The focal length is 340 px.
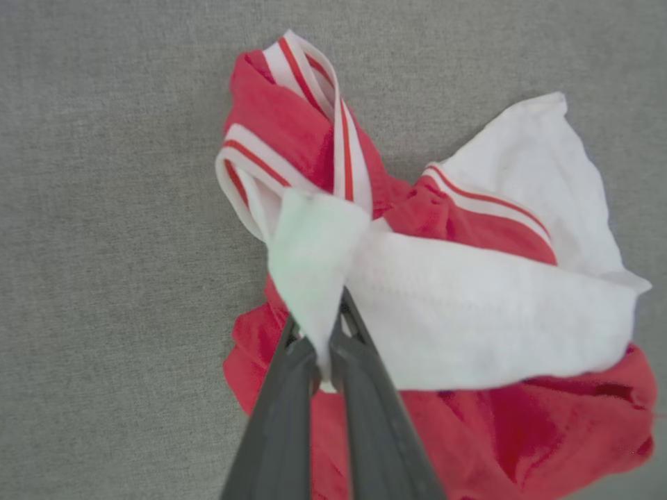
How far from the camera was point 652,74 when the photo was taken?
214mm

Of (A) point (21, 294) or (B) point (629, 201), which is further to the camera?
(B) point (629, 201)

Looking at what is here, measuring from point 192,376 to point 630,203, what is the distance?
0.272m

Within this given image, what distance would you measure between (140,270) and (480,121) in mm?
193

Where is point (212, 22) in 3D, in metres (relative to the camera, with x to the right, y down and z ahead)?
(-0.060, -0.113, 0.169)

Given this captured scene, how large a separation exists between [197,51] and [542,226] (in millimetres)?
191

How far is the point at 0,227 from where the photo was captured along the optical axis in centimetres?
15.1

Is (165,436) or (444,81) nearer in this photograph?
(165,436)

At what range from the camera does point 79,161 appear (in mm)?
157

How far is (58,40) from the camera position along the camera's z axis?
158 mm

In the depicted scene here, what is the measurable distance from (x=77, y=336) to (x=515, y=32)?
0.935ft

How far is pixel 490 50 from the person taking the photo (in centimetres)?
19.4

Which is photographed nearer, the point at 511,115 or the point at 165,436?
the point at 165,436

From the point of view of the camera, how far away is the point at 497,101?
192 millimetres

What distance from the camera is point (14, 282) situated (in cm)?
15.2

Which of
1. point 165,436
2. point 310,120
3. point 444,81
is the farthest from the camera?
point 444,81

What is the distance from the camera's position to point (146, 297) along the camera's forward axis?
0.160 metres

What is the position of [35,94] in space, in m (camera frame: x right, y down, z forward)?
(-0.141, -0.074, 0.155)

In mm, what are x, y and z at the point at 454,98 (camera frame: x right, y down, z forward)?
(66, -82, 187)

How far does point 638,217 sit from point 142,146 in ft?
0.936

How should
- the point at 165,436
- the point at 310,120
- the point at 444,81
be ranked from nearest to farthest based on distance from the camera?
the point at 310,120 → the point at 165,436 → the point at 444,81

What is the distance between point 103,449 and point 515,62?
30.3 centimetres

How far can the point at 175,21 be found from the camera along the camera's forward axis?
16.7cm
